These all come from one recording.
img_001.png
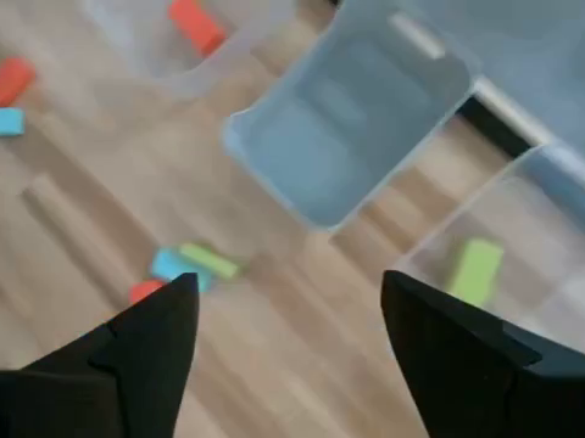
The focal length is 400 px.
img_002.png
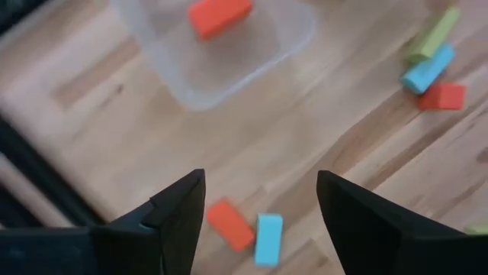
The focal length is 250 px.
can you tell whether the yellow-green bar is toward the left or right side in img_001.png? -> left
